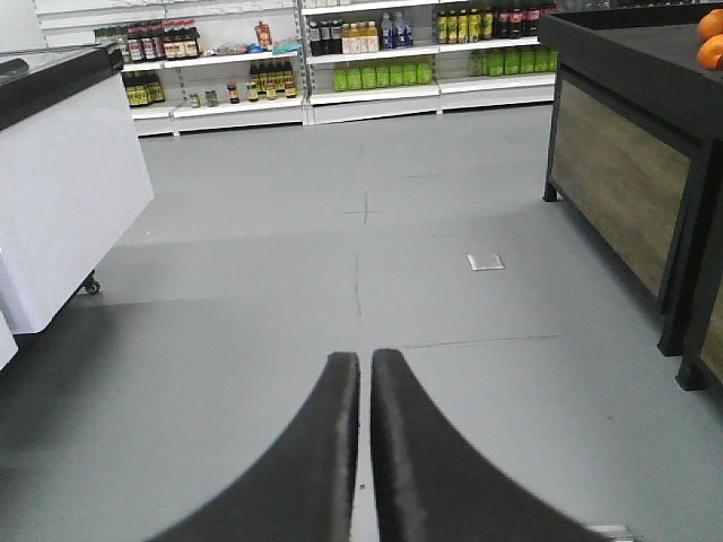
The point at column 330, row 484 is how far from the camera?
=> 0.070 metres
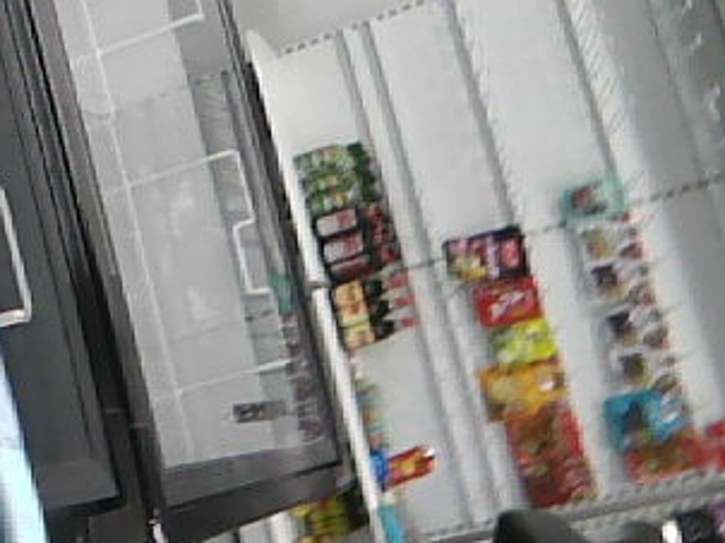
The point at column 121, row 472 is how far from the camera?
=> 0.937 metres
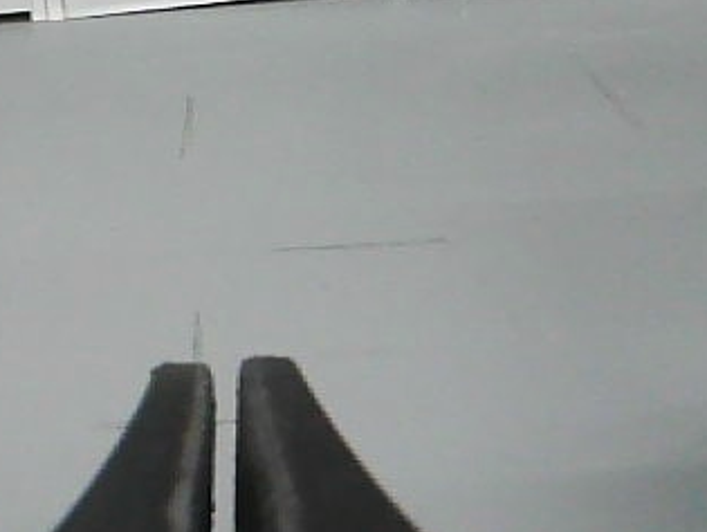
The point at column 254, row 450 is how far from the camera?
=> 0.101 metres
